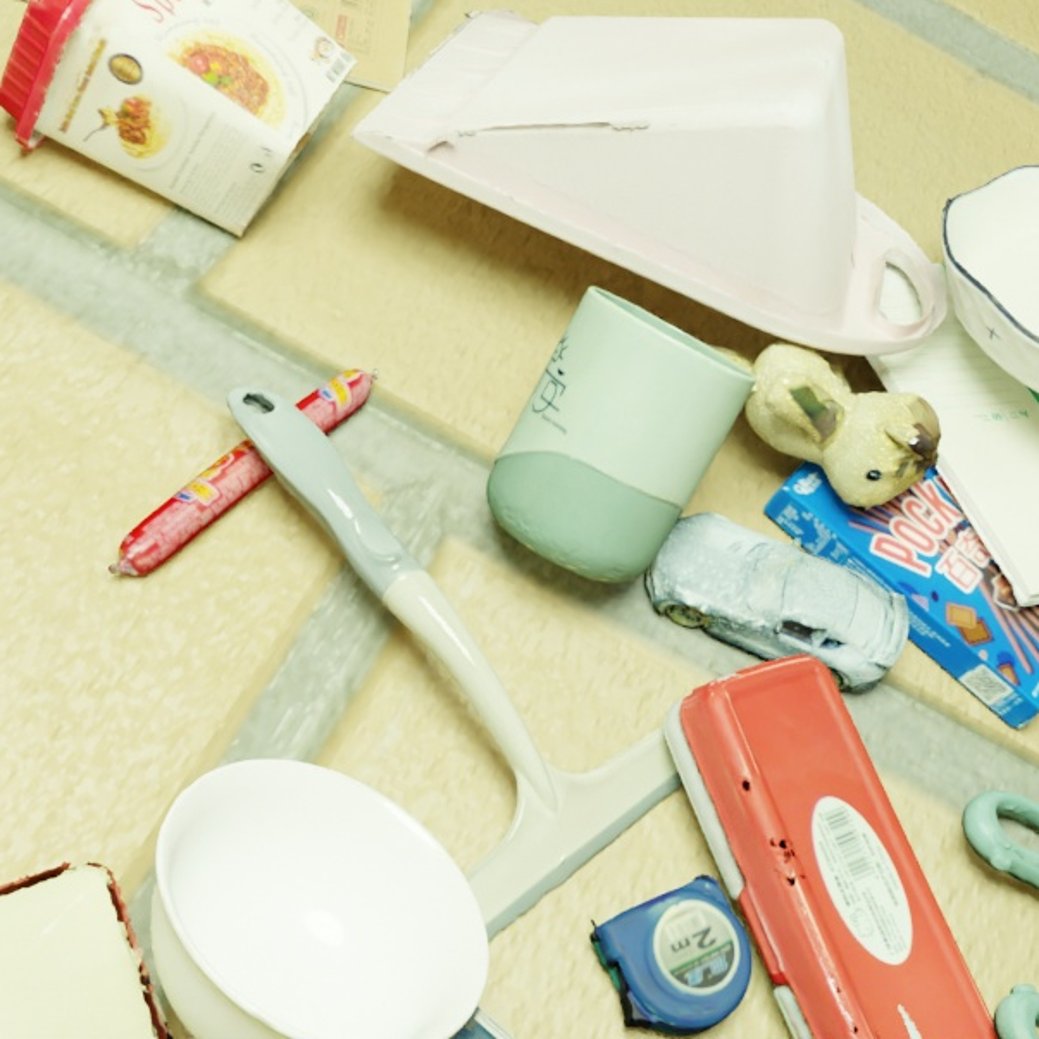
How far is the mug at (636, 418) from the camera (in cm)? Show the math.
Edge pixels: (675, 326), (550, 563)
Physical size ≈ 11.7 cm
Size in the image = sqrt((675 - 550)^2 + (563 - 326)^2) = 268 px
Focal length ≈ 1580 px
Depth = focal length * physical size / size in the image = 1580 * 11.7 / 268 = 69.0 cm
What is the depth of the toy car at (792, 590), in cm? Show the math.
Edge pixels: (658, 551), (902, 650)
Physical size ≈ 11.9 cm
Size in the image = sqrt((902 - 658)^2 + (650 - 551)^2) = 263 px
Depth = focal length * physical size / size in the image = 1580 * 11.9 / 263 = 71.5 cm
